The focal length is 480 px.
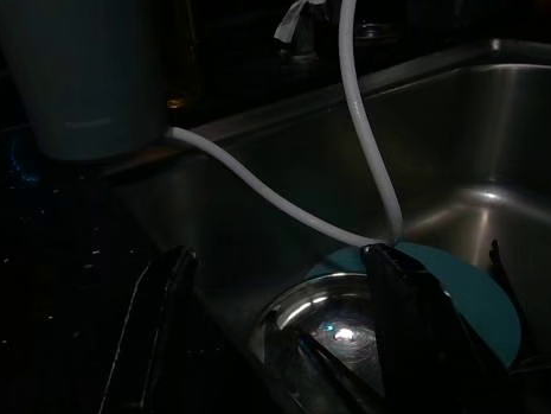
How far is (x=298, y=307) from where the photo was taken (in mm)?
453

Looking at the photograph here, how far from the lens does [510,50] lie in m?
0.638

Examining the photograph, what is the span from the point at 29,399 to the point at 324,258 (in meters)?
0.441

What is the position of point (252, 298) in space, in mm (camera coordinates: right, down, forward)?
(-25, 100, 529)

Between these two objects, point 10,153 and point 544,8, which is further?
point 544,8

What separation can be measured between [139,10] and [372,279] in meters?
0.318

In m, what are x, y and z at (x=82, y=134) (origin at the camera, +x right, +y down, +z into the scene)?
(-0.149, -0.056, 0.365)

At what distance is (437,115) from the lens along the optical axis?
1.973 ft

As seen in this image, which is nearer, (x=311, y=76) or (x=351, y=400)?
(x=351, y=400)

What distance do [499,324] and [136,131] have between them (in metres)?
0.406

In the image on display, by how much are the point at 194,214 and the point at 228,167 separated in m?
0.055

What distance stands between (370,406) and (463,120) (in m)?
0.389

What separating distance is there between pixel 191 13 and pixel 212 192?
0.168m

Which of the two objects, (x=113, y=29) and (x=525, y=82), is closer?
(x=113, y=29)

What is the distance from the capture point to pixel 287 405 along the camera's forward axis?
0.177 meters

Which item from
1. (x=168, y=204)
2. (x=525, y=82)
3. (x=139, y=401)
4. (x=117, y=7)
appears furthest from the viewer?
(x=525, y=82)

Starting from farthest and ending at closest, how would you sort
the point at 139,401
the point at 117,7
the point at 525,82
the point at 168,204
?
1. the point at 525,82
2. the point at 168,204
3. the point at 117,7
4. the point at 139,401

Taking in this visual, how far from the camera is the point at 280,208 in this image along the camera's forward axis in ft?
1.604

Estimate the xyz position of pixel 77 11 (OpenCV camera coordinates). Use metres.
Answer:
(-0.134, -0.133, 0.318)

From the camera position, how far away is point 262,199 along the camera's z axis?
500mm

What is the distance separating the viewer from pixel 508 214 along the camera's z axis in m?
0.642

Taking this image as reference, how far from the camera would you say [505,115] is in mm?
617

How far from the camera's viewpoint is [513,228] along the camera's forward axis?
629mm
